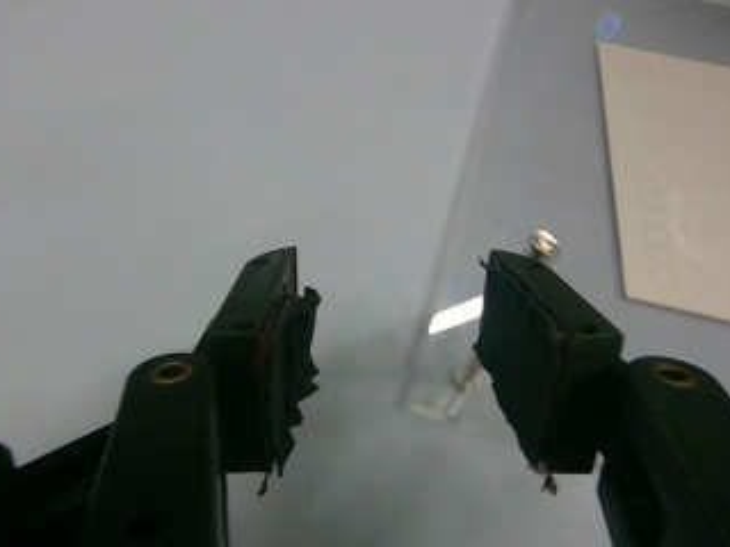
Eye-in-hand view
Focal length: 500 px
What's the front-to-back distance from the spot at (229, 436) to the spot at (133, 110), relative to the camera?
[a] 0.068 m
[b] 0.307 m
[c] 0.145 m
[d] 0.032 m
c
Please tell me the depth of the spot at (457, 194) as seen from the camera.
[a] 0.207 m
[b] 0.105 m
a
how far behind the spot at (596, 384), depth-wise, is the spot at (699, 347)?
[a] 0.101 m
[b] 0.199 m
a
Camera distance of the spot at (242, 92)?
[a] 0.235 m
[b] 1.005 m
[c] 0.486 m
a
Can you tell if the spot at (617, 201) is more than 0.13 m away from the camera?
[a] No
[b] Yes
b
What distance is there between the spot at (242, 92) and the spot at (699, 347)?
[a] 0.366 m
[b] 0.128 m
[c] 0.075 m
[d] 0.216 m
d
